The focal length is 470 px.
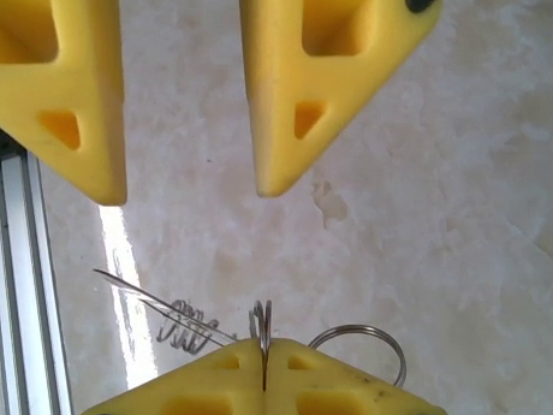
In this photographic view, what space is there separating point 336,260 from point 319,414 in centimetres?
36.8

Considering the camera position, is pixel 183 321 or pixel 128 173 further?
pixel 128 173

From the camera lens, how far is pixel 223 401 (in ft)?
0.235

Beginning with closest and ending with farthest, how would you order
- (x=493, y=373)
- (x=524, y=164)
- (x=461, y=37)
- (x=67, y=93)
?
(x=67, y=93)
(x=493, y=373)
(x=524, y=164)
(x=461, y=37)

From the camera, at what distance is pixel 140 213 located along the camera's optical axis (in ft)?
1.524

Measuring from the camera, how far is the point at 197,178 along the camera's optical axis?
0.468 m

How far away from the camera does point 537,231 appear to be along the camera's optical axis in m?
0.428

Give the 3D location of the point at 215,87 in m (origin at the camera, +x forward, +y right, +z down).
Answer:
(0.489, -0.064, -0.126)

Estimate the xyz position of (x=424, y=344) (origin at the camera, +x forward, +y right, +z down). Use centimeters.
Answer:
(41.5, 12.8, 11.8)

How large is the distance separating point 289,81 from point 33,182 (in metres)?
0.488

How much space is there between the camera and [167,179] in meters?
0.471

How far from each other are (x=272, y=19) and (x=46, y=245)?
0.467m

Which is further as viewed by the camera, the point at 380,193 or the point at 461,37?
the point at 461,37

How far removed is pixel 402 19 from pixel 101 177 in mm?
50

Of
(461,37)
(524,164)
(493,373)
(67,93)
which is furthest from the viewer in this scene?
(461,37)

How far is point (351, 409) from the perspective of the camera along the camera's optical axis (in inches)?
2.87

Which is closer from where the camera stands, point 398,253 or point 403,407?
point 403,407

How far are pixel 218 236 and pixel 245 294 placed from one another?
60 mm

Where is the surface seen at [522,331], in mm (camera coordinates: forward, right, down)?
(411, 209, 105)

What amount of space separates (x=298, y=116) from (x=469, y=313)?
0.396 metres

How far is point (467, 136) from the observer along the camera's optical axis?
17.87 inches

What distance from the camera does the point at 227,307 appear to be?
17.20 inches

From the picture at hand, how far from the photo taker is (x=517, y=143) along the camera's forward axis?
0.448 meters
